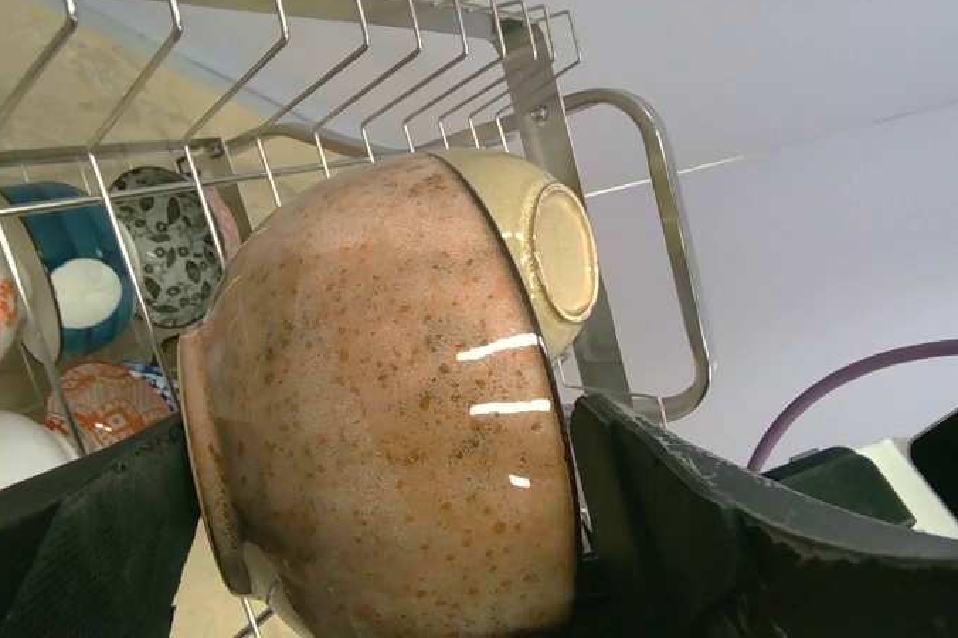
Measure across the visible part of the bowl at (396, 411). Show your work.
Physical span ≈ 7.1 cm
Edge pixels: (183, 394), (559, 394)
Apparent span = 559 − 183 = 376 px
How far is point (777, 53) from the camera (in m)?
0.61
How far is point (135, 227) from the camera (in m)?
0.41
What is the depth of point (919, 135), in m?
0.69
